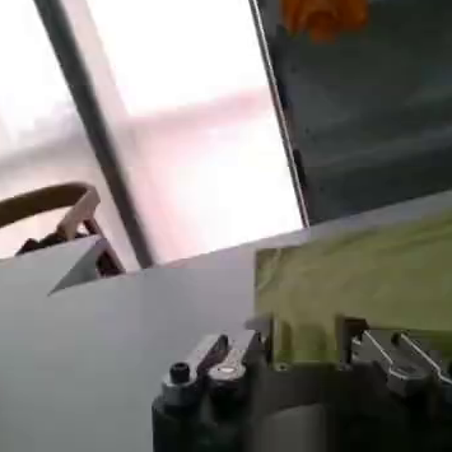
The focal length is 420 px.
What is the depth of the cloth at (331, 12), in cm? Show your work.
Real span ~ 18.3 cm
Edges: (283, 12), (367, 12)
Apparent span = 367 - 283 = 84 px
Distance = focal length * real span / apparent span = 420 * 18.3 / 84 = 91.5 cm
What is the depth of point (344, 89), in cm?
133.8
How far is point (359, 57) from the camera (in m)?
1.30
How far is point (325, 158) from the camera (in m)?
1.07
